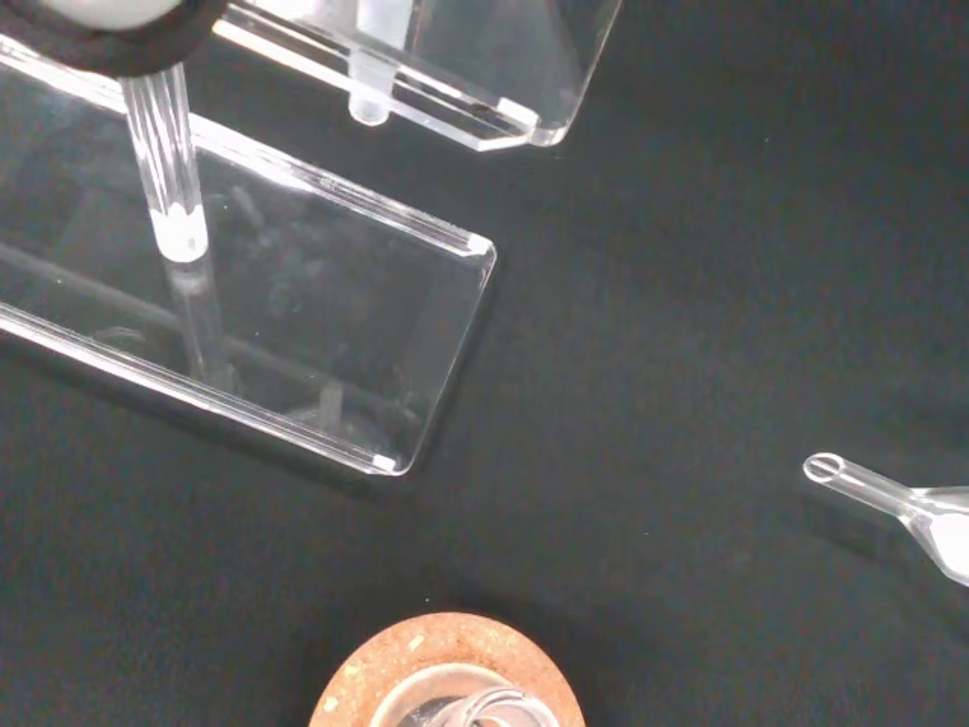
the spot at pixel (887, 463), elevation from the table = 0.0 cm
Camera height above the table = 29.6 cm
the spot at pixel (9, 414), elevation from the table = 0.0 cm
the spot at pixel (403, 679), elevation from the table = 2.8 cm
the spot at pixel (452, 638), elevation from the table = 2.7 cm
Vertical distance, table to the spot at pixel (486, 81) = 17.6 cm
